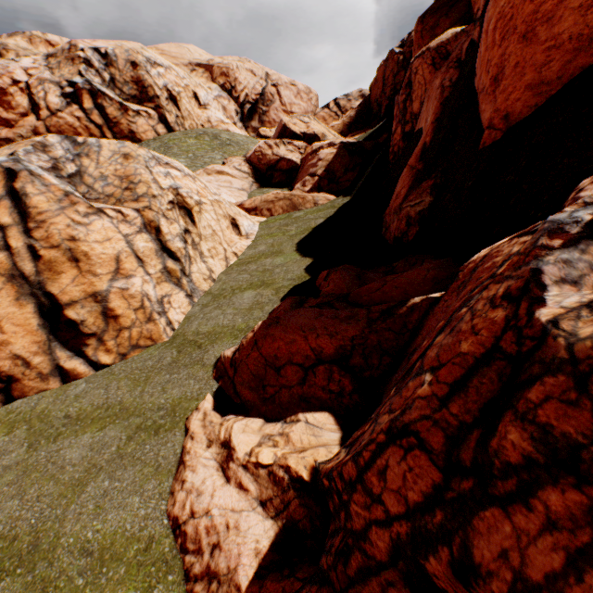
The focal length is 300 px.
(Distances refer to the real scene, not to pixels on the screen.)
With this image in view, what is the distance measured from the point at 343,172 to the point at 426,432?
24372mm

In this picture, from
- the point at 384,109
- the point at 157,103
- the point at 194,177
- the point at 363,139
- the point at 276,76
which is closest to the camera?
the point at 194,177

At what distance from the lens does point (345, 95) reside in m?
79.1

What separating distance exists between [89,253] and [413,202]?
37.9 ft

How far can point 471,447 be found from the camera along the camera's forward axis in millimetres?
2436

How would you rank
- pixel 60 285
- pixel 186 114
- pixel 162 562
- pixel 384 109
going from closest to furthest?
pixel 162 562
pixel 60 285
pixel 384 109
pixel 186 114

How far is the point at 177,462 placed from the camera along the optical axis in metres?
6.54

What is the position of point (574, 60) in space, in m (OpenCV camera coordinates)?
(5.89, -5.01, 6.30)

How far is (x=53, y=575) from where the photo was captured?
519 centimetres

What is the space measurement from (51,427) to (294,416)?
7.05m

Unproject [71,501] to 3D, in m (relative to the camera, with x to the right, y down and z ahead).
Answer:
(-4.75, 4.34, 6.27)

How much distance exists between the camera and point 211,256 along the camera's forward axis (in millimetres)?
14398

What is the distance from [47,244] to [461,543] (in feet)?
42.1

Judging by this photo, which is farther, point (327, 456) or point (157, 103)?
point (157, 103)

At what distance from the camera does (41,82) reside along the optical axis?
3938cm

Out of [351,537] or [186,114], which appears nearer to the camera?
[351,537]

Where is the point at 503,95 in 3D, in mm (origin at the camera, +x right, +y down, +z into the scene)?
(5036, -4879, 7211)

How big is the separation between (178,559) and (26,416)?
708 cm

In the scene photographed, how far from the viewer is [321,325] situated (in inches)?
286

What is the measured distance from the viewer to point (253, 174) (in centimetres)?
3095

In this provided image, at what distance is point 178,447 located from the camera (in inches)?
269

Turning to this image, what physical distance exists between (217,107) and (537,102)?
67.4m

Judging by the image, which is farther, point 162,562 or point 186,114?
point 186,114
